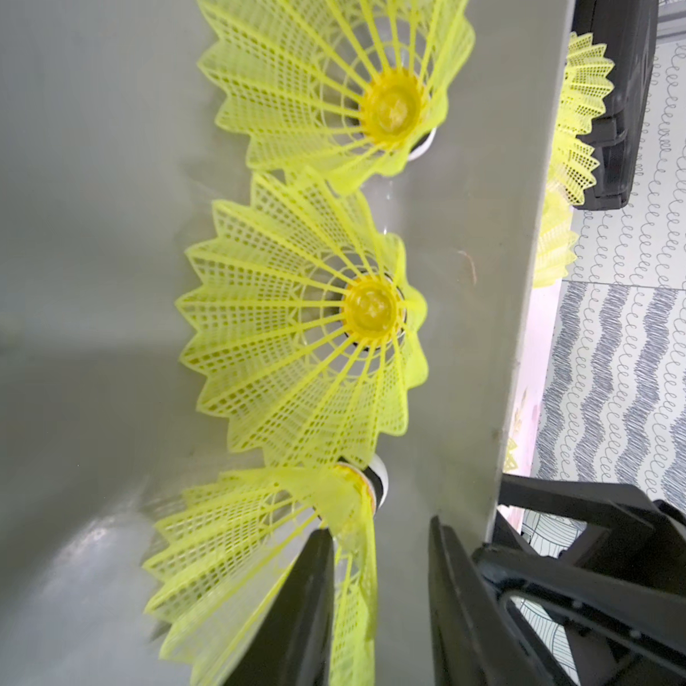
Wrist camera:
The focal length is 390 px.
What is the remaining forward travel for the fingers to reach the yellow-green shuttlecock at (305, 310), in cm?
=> 5.1 centimetres
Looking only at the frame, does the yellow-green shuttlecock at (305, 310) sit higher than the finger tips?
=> Yes
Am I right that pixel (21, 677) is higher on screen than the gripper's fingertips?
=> No
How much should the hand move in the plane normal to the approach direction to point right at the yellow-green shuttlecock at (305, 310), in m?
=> Left: 0.025 metres and up: 0.039 metres
